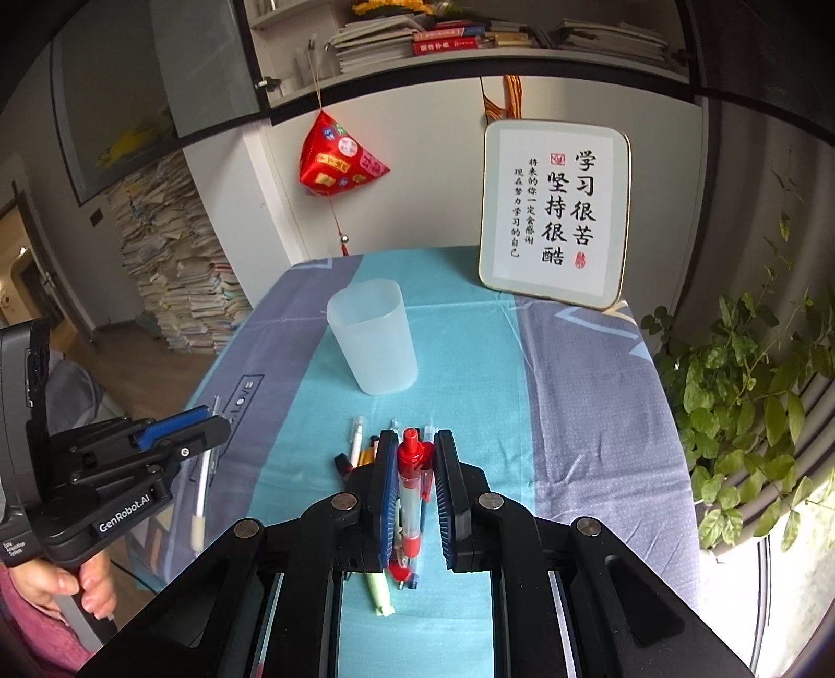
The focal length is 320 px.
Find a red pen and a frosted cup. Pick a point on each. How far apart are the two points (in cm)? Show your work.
Red pen: pixel (413, 452), depth: about 11.5 cm
Frosted cup: pixel (360, 304), depth: about 31.8 cm
Offset in the image plane: about 10.3 cm
Depth offset = 31.8 - 11.5 = 20.3 cm
Total distance = sqrt(offset in the image plane^2 + depth offset^2) = sqrt(10.3^2 + 20.3^2) = 22.8 cm
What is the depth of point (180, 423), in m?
0.164
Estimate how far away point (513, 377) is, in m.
0.316
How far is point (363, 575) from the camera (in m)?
0.201
